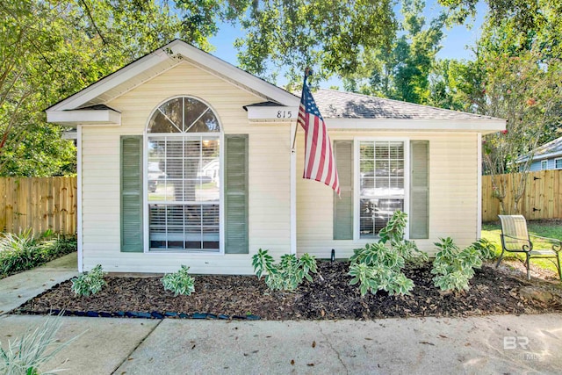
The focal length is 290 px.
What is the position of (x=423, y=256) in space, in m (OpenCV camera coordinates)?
(2.55, 1.24, 5.15)

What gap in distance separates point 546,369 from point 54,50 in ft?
28.8

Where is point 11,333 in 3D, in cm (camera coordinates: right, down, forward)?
(-309, 167, 331)

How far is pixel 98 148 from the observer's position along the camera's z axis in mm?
5176

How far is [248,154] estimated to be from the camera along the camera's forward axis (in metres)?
5.03

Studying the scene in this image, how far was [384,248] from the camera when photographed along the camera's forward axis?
4.57 metres

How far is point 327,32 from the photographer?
6.15m

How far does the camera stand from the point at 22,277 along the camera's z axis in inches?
203

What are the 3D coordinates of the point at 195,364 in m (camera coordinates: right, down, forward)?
(-0.81, 1.69, 2.74)

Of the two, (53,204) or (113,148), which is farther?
(53,204)

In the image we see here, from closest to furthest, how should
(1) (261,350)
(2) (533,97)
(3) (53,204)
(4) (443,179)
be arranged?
(1) (261,350) < (4) (443,179) < (3) (53,204) < (2) (533,97)

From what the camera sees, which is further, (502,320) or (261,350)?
(502,320)

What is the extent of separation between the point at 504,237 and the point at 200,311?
211 inches

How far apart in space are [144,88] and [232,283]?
371cm

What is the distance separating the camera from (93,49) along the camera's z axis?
23.4 feet

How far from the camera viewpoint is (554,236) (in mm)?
7855

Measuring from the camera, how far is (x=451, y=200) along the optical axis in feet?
19.9

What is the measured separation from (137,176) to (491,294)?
5.93 metres

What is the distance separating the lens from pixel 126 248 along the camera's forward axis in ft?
16.9

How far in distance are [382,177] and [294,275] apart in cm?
296

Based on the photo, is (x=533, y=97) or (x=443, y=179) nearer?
(x=443, y=179)

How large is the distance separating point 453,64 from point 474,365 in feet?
42.1

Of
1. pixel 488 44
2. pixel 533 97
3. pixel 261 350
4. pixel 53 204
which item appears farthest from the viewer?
pixel 488 44
